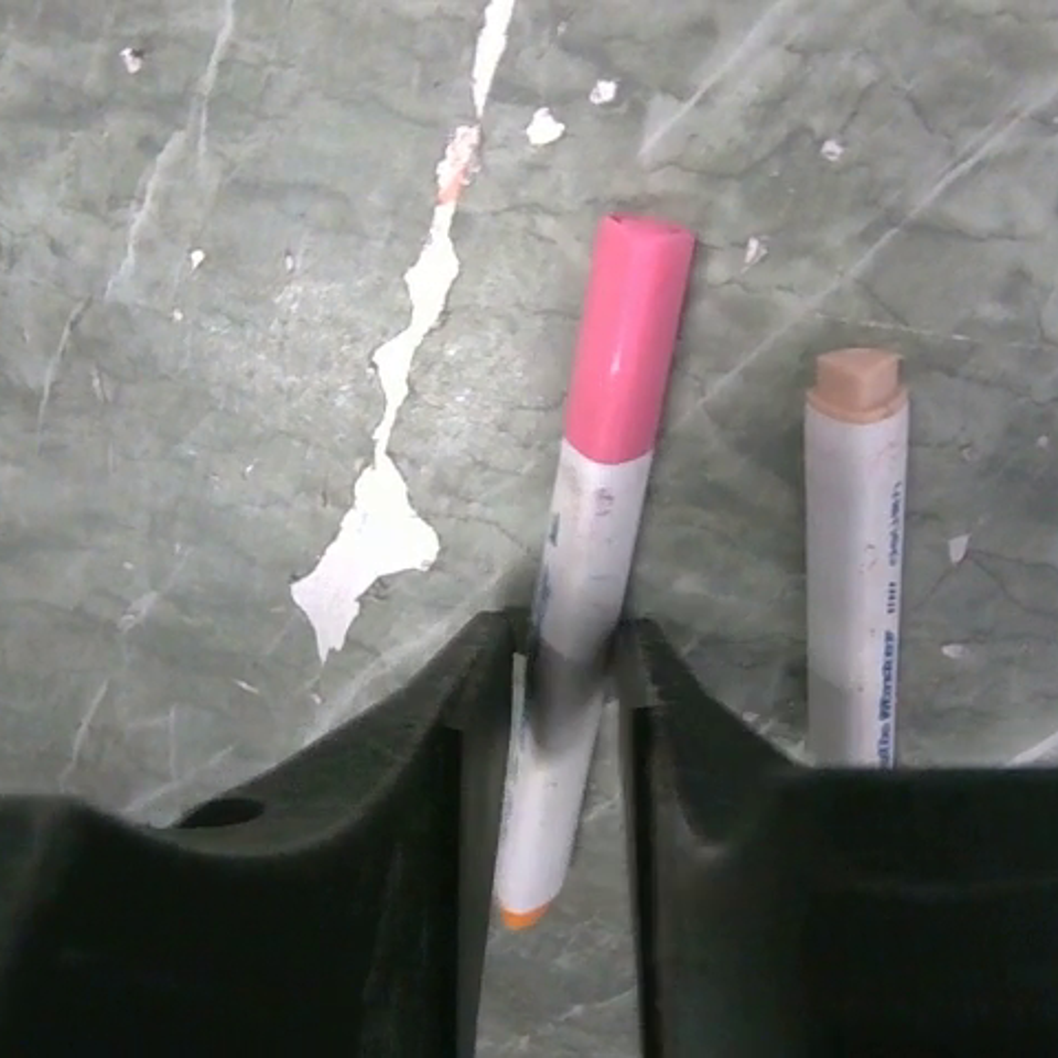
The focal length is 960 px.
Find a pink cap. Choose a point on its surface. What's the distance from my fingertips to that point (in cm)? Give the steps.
Where the fingertips would meet: at (564, 645), depth ≈ 14.9 cm
Pink cap: at (644, 247), depth ≈ 11.7 cm
Ahead = object depth - fingertip depth = 11.7 - 14.9 = -3.2 cm
Right of the fingertips ≈ 1.1 cm
Down from the fingertips ≈ -5.3 cm
Total distance = sqrt(ahead^2 + right^2 + down^2) = sqrt((-3.2)^2 + 1.1^2 + (-5.3)^2) = 6.3 cm
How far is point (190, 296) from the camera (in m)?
0.136
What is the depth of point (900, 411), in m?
0.123
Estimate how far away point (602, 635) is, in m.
0.147
